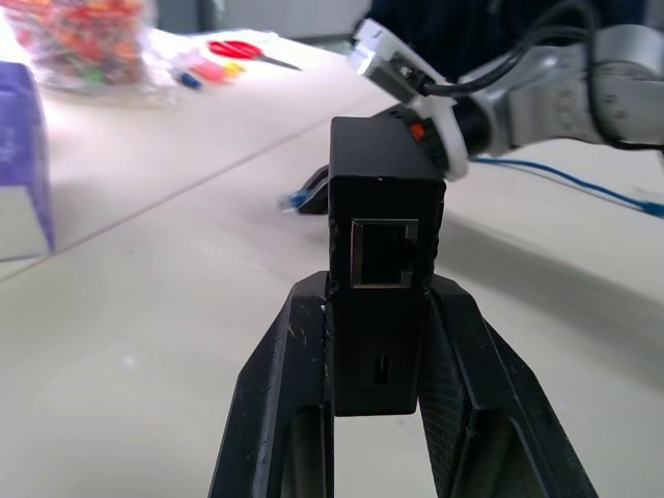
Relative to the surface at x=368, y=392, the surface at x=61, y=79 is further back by 28.1 cm.
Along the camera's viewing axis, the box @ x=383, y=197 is 7.5 cm out.
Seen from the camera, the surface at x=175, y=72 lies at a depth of 45.5 cm.
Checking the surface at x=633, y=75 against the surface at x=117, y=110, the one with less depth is the surface at x=633, y=75.
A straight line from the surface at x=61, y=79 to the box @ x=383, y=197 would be 41.5 cm long.
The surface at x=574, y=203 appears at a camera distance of 36.9 cm.
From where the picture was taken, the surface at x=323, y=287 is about 8.5 cm away.
